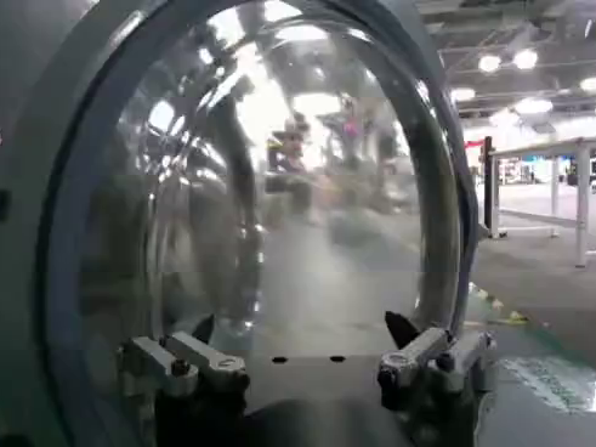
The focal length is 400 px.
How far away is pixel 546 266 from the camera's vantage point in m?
2.52

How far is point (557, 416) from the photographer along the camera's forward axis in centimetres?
98.6

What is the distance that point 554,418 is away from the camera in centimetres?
98.1

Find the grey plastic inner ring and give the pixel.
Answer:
(61, 243)

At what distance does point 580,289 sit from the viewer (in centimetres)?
198.1
